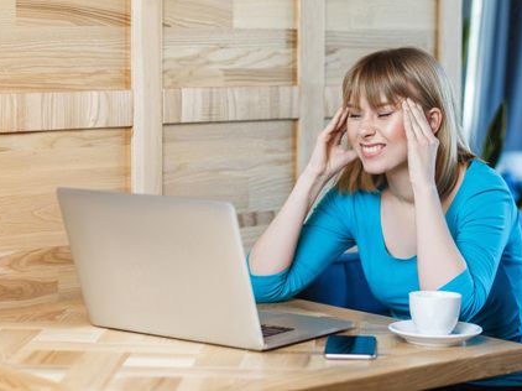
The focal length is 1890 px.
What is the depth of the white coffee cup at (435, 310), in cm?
307.6
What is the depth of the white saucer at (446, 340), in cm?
307.7
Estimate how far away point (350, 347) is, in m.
3.036
